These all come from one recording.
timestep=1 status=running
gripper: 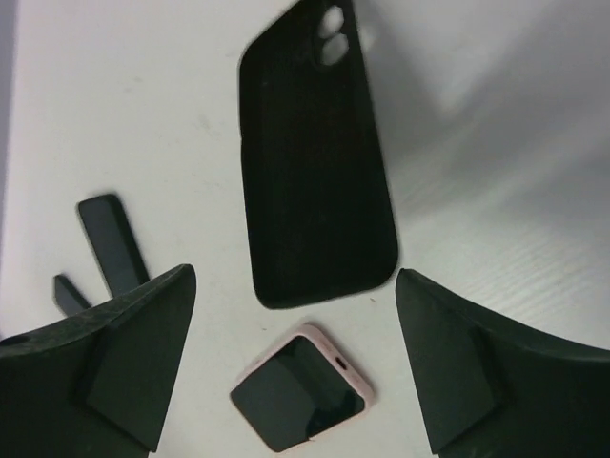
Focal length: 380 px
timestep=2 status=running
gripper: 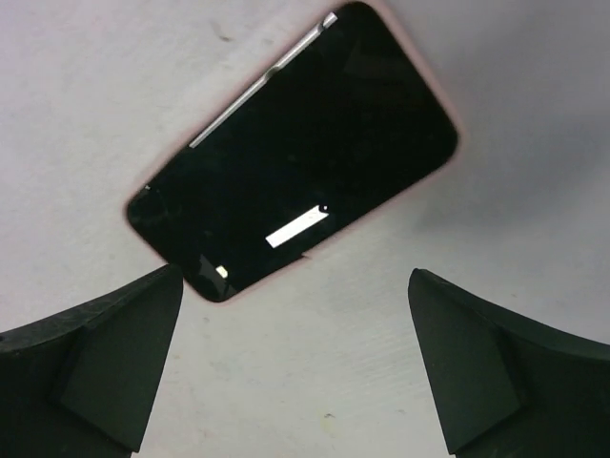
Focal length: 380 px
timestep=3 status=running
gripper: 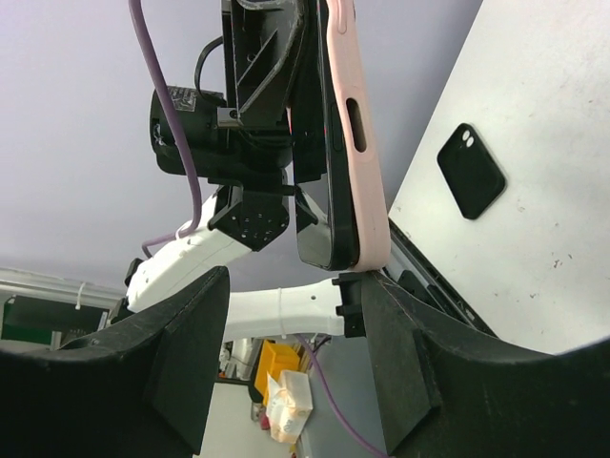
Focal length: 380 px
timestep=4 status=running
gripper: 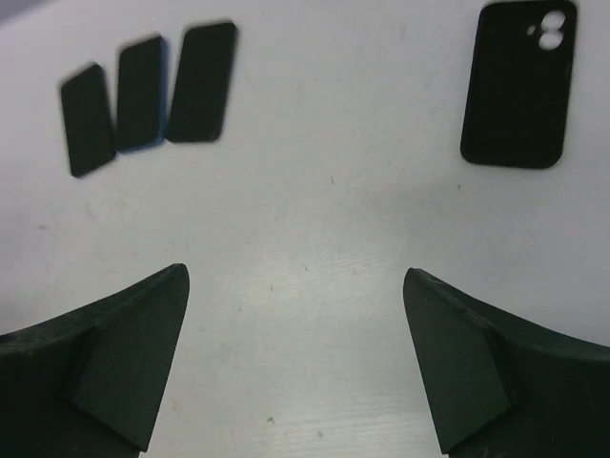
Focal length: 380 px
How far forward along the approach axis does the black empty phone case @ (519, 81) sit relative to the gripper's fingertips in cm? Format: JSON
{"value_cm": 21}
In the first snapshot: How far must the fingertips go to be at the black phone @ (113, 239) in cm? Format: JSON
{"value_cm": 30}
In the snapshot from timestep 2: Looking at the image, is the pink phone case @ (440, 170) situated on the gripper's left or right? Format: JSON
{"value": "right"}
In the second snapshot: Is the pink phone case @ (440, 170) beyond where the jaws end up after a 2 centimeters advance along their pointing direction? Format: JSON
{"value": true}
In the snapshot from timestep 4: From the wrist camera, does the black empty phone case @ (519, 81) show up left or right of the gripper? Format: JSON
{"value": "right"}
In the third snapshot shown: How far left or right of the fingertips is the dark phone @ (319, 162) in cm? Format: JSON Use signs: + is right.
{"right_cm": 1}
